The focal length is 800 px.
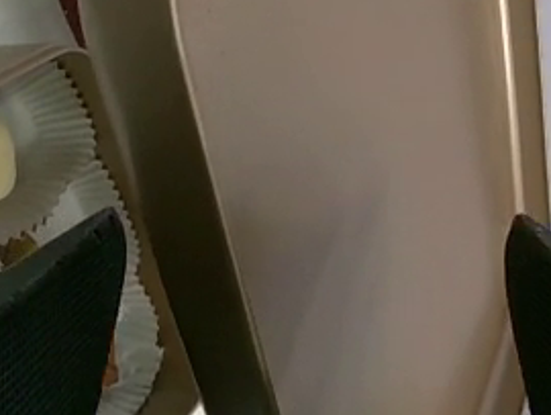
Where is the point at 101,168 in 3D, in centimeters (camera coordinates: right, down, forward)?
(-7.6, -1.8, 35.4)

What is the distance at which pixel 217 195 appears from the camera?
83mm

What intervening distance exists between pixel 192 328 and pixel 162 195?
0.71 inches

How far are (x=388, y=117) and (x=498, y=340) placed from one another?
11.8 cm

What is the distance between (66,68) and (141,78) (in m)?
0.27

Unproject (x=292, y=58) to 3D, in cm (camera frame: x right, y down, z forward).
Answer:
(0.3, -2.3, 11.9)

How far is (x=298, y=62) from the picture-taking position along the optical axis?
0.12 meters

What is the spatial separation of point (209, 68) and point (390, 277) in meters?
0.08

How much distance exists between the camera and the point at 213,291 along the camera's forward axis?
0.295ft

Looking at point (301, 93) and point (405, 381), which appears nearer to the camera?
point (301, 93)

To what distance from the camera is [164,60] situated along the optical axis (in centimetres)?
7.6

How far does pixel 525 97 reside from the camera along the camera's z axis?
0.26m

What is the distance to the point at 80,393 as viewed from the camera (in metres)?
0.12

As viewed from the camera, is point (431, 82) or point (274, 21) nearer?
point (274, 21)

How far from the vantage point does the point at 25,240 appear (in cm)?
34.2

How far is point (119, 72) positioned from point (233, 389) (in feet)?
0.13

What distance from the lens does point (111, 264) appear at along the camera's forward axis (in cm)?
13.3

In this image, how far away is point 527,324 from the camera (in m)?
0.12

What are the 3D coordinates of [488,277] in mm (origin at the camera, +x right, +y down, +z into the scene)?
(65, 21, 244)
